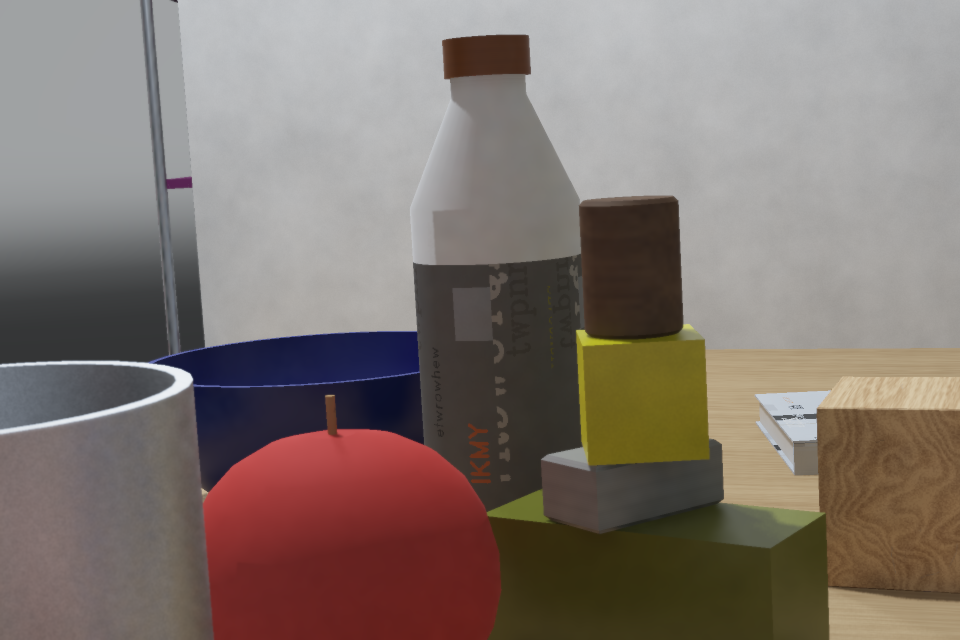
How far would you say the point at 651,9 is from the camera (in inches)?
39.83

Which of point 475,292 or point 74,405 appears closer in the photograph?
point 74,405

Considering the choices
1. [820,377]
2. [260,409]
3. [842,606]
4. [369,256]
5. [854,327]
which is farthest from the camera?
[369,256]

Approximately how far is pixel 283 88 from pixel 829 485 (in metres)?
0.713

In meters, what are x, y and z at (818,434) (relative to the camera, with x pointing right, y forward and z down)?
(0.110, 0.487, 0.037)

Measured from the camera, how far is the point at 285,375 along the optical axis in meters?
0.705

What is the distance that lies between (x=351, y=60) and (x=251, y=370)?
0.447 meters

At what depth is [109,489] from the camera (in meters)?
0.251

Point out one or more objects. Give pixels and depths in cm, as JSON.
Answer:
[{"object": "cube", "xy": [643, 398], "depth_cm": 41.8}, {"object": "cylinder", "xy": [631, 267], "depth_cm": 41.9}]

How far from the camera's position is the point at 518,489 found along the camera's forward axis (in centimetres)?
50.2

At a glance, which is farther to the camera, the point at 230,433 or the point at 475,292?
the point at 230,433

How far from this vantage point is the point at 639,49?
1.018 m

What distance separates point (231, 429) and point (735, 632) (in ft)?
0.773

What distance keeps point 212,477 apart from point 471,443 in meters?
0.138

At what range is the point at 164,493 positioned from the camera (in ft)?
0.864

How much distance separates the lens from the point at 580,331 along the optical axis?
0.447 meters

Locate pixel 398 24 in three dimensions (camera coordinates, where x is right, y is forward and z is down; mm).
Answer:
(-58, 1075, -212)

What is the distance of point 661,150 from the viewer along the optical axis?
1.022 metres
